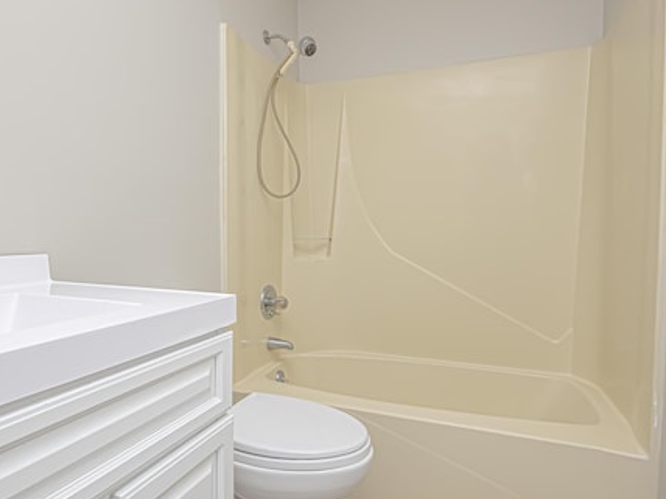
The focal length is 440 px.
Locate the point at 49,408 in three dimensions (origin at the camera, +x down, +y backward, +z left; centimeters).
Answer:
(18, -46, 32)

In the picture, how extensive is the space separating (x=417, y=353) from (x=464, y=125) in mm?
1144

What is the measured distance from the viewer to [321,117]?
239cm

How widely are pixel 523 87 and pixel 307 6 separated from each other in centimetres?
122

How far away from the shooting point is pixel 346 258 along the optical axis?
2.34 m

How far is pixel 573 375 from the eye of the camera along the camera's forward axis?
2.03m

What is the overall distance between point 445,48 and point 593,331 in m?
1.47

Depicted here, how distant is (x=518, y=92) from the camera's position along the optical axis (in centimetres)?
211

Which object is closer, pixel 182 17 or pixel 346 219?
pixel 182 17

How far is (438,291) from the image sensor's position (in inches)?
87.2

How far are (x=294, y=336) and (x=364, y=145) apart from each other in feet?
3.56

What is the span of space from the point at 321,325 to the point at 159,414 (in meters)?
1.73

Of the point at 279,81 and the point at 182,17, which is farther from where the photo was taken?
the point at 279,81

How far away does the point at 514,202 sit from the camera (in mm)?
2118

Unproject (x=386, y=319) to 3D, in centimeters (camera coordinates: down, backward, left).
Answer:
(36, -228, -27)

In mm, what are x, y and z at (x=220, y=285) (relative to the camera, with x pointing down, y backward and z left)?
(143, -1706, 454)

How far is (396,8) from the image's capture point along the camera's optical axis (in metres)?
2.27

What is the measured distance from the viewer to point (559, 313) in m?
2.07

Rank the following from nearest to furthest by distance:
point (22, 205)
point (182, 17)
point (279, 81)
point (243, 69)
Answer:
point (22, 205)
point (182, 17)
point (243, 69)
point (279, 81)

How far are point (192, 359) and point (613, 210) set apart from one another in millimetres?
1719

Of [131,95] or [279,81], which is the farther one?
[279,81]

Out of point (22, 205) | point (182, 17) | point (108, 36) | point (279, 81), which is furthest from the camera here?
point (279, 81)

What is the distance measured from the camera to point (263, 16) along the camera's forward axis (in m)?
2.03
